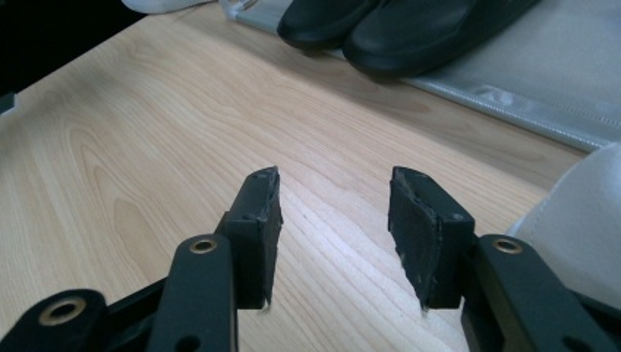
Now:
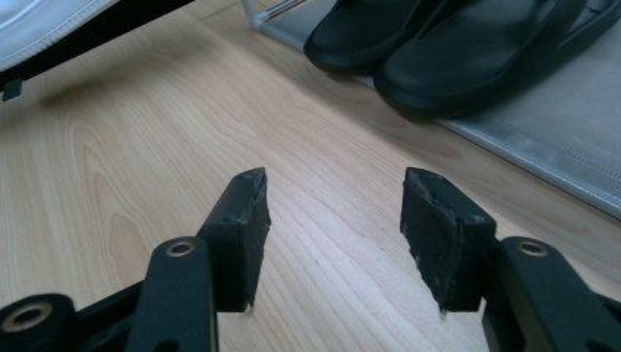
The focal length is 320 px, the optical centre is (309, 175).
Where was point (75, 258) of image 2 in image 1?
[84, 242]
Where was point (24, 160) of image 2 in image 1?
[26, 164]
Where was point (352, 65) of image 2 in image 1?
[322, 39]
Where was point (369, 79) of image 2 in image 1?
[340, 51]
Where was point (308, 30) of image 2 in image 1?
[280, 13]
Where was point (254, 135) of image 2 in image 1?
[238, 115]
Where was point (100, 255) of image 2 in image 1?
[107, 236]
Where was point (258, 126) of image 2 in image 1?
[242, 107]
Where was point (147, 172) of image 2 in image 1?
[142, 160]
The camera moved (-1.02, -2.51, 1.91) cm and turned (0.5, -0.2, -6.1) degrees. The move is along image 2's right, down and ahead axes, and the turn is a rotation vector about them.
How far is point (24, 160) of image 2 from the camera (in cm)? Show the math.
In image 1: (26, 164)
Lens distortion: small
Corrected for the turn = (26, 164) rotated by (-0.5, 0.2, 6.1) degrees = (31, 137)
Parallax in y = 137 − 160 = -23 px
Pixels from centre = 137 − 175 = -38 px
Depth = (focal length × move down − pixels from centre × move ahead) ÷ parallax = (320 × (-2.51) − (-38) × 1.91) ÷ (-23) = (-803.2 − (-72.58)) ÷ (-23) = -730.62 ÷ (-23) = 31.8 cm
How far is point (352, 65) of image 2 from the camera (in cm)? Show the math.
In image 1: (322, 39)
Lens distortion: small
Corrected for the turn = (322, 39) rotated by (-0.5, 0.2, 6.1) degrees = (337, 44)
Parallax in y = 44 − 65 = -21 px
Pixels from centre = 44 − 175 = -131 px
Depth = (focal length × move down − pixels from centre × move ahead) ÷ parallax = (320 × (-2.51) − (-131) × 1.91) ÷ (-21) = (-803.2 − (-250.21)) ÷ (-21) = -552.99 ÷ (-21) = 26.3 cm
